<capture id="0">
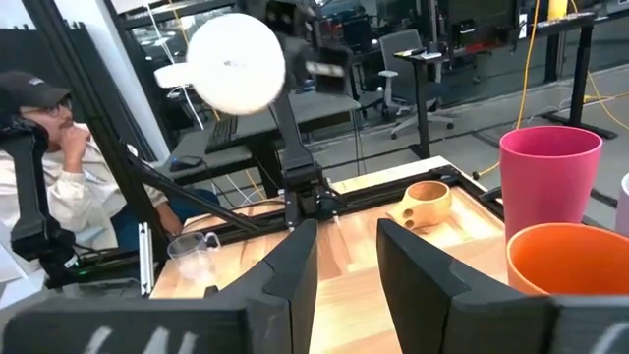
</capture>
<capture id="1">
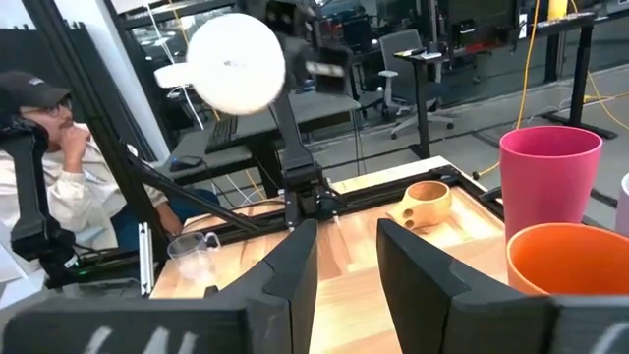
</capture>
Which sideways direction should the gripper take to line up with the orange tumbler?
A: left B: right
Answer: B
